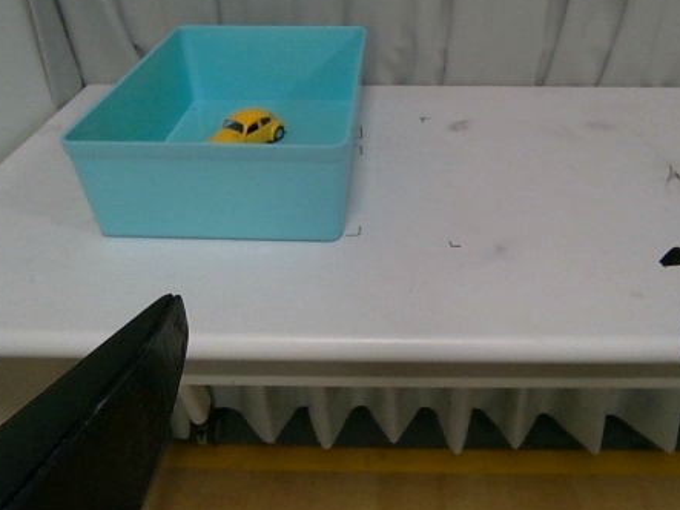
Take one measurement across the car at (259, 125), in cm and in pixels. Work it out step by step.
Real size ≈ 6.6 cm
Endpoints: (221, 125), (283, 125)
Size in pixels = 283 - 221 = 62 px
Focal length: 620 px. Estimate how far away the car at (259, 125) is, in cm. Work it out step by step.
Depth = focal length × real size / size in pixels = 620 × 6.6 / 62 = 66.0 cm
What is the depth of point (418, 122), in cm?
76.3
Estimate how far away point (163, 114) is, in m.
0.686
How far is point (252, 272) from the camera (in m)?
0.497
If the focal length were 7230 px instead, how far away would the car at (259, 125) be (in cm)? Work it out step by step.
Depth = focal length × real size / size in pixels = 7230 × 6.6 / 62 = 769.6 cm
